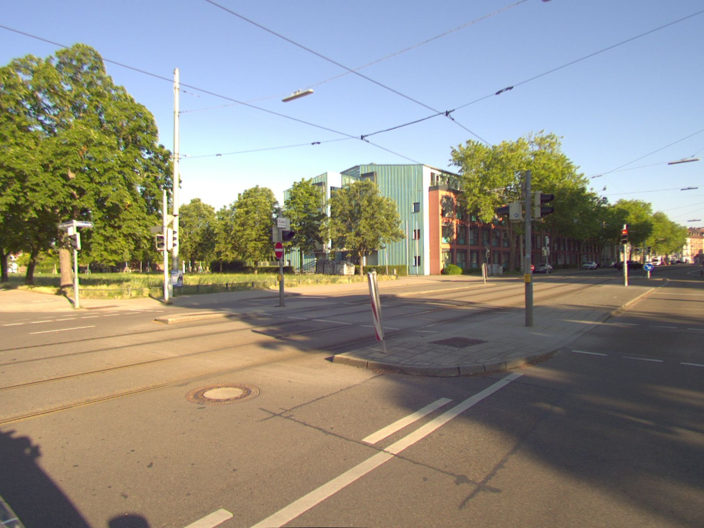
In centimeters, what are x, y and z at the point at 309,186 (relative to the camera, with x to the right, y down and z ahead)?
(-466, -818, 4746)

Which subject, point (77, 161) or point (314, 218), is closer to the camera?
point (77, 161)

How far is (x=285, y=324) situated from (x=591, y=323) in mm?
7524

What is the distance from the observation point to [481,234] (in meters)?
63.2

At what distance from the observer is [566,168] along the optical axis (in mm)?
58024

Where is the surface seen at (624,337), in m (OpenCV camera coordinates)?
(5.58, 1.46, 9.45)

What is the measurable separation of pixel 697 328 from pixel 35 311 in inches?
809

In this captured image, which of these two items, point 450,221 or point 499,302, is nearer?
point 499,302

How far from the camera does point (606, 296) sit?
18488 mm

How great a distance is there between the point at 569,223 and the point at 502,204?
845 inches

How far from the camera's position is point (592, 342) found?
870 cm

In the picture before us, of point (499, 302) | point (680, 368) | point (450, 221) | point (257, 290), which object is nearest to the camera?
point (680, 368)

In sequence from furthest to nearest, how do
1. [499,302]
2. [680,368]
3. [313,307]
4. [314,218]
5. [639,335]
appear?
[314,218] → [499,302] → [313,307] → [639,335] → [680,368]

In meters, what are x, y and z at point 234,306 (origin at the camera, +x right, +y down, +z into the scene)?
(-4.65, 1.64, 17.12)

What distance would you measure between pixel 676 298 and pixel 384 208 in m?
23.8

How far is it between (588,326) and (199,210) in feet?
194

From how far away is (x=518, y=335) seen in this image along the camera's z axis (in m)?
9.26

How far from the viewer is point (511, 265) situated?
71325 millimetres

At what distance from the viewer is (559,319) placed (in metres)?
11.7

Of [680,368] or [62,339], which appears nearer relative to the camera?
[680,368]

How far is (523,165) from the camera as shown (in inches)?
2037

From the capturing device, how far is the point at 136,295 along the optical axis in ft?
67.6

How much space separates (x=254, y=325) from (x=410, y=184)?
46596mm
